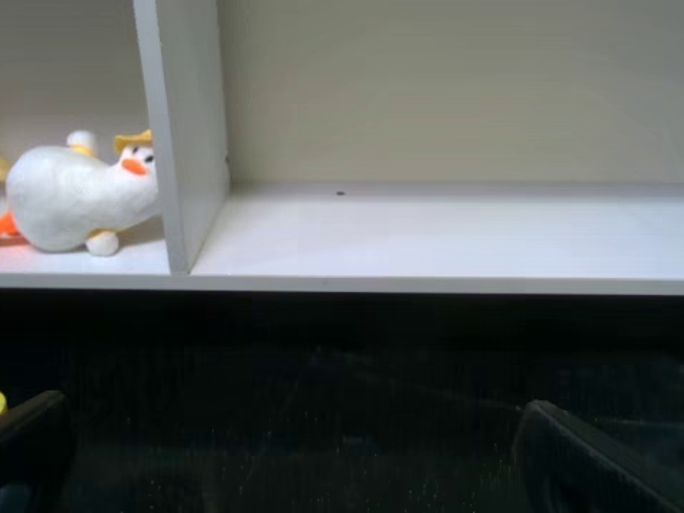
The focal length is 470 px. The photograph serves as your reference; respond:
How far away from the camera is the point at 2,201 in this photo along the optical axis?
1.287ft

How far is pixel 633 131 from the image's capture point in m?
0.470

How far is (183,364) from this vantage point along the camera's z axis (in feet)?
1.151

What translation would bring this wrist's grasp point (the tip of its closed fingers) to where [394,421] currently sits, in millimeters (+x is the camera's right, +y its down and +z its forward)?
(43, 77, 213)

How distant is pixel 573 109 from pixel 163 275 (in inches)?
15.65

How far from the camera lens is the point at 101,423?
0.970 ft

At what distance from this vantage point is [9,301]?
0.410 meters

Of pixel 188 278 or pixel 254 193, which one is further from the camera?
pixel 254 193

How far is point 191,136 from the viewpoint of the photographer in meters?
0.314

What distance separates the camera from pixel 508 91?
0.447m

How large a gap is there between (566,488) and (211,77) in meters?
0.375

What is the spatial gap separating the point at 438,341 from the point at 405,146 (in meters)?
0.192

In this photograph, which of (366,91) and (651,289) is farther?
(366,91)

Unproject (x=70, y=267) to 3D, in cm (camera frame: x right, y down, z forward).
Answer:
(-19.2, 0.8, 31.2)

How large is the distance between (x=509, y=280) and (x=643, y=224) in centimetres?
16.6

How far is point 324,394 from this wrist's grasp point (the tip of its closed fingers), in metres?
0.241

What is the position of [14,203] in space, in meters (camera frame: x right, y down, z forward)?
(-0.234, -0.039, 0.312)

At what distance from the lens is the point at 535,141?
0.469 m

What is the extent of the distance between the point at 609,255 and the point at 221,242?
285mm

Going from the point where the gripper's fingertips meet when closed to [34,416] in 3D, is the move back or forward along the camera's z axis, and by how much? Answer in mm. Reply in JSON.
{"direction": "back", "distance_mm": 21}

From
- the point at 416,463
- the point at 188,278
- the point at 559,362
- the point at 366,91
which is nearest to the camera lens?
the point at 416,463

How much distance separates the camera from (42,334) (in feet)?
1.234

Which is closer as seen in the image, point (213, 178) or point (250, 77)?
point (213, 178)

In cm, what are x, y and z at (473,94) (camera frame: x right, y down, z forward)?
(12.0, -15.0, 44.6)

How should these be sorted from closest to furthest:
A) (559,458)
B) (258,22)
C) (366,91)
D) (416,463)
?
(559,458)
(416,463)
(258,22)
(366,91)

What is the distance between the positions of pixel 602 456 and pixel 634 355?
1.166 feet

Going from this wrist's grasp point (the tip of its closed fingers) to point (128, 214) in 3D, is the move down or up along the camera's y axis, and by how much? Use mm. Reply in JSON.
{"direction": "up", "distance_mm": 62}
